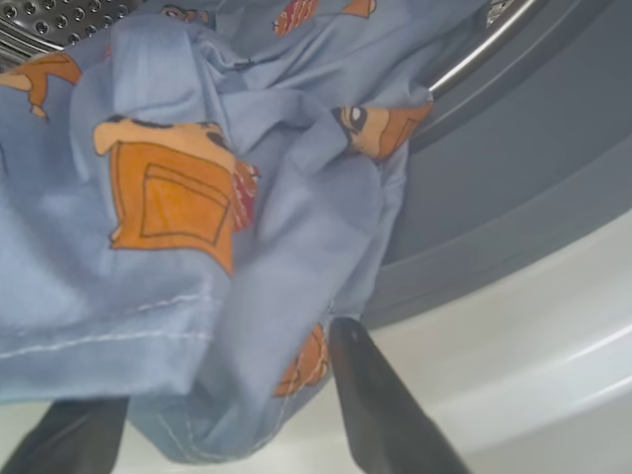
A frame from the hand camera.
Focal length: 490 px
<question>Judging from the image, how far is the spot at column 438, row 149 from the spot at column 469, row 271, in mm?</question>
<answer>I'd say 48 mm.</answer>
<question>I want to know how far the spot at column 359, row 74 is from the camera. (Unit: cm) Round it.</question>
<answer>About 16 cm from the camera.</answer>
